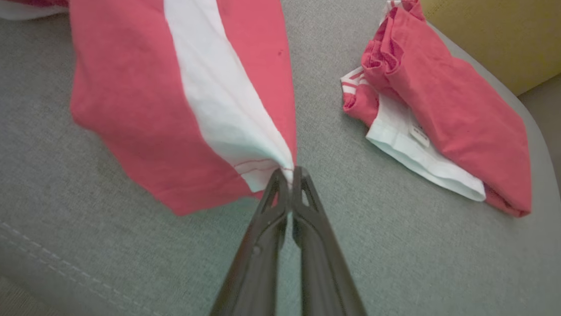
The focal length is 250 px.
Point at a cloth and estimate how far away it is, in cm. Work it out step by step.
Location: (472, 125)
Opposite edges: (380, 26), (531, 200)
Size in the image = sqrt((531 - 380)^2 + (200 - 26)^2) = 230 px
Actual size ≈ 22.2 cm
Depth = focal length * actual size / size in the image = 250 * 22.2 / 230 = 24.1 cm
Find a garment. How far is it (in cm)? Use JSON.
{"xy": [396, 134], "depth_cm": 19.8}
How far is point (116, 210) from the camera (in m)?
0.139
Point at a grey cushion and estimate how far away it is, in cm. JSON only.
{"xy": [68, 228], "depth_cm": 13.2}
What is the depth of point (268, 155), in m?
0.100
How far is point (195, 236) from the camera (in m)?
0.147
